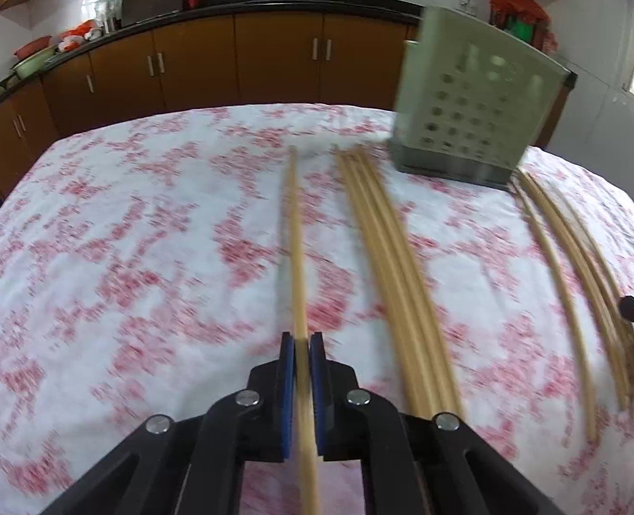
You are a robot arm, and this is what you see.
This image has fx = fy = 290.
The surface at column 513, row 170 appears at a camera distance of 0.216 m.
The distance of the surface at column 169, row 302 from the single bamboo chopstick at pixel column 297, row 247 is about 0.075 m.
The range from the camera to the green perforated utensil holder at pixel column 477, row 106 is 0.172 m.
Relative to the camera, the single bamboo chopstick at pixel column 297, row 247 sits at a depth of 0.159 m.
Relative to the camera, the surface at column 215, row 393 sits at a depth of 0.106 m.
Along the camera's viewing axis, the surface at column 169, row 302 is 0.131 m out.
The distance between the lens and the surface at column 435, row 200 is 0.202 m.
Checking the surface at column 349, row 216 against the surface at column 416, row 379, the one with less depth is the surface at column 416, row 379.
